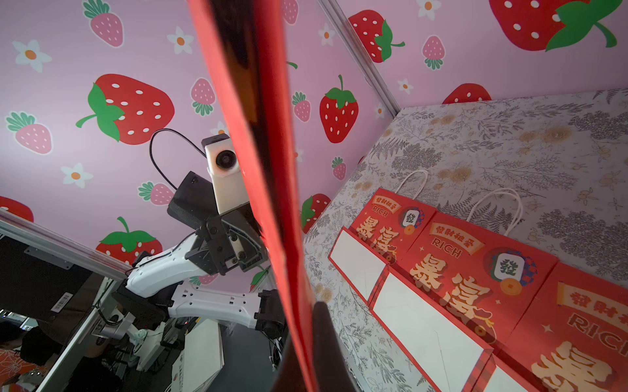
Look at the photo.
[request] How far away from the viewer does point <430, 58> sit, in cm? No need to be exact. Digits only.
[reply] 64
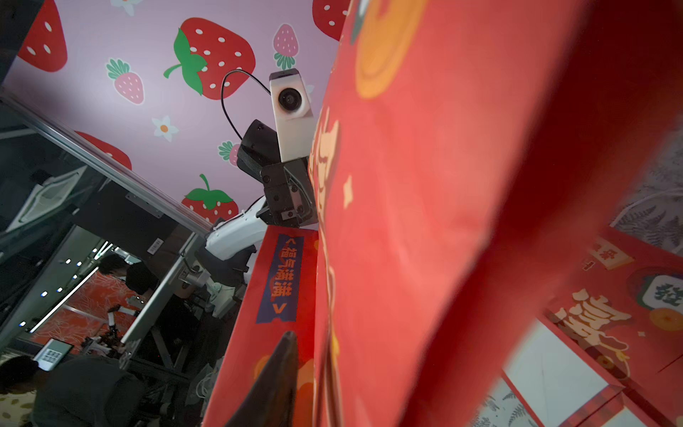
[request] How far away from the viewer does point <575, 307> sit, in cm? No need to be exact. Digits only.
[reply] 35
